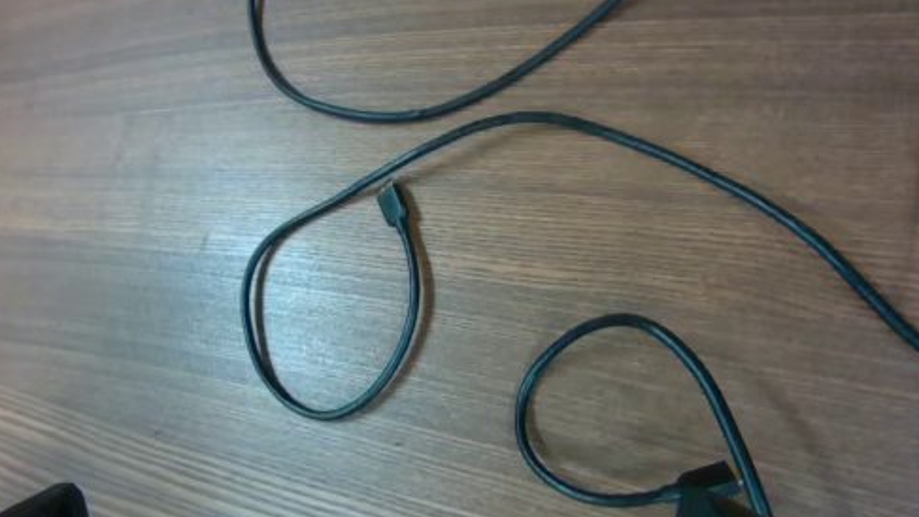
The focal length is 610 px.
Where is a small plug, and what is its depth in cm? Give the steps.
Position in the image: (393, 208)
Edges: (387, 184), (400, 229)
Size in the image = √((400 − 387)² + (229 − 184)²) = 47 px
Actual size ≈ 2.8 cm
Distance from the camera = focal length × actual size / size in the image = 610 × 2.8 / 47 = 36.3 cm
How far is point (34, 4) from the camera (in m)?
0.547
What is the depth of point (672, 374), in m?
0.284
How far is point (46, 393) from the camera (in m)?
0.439
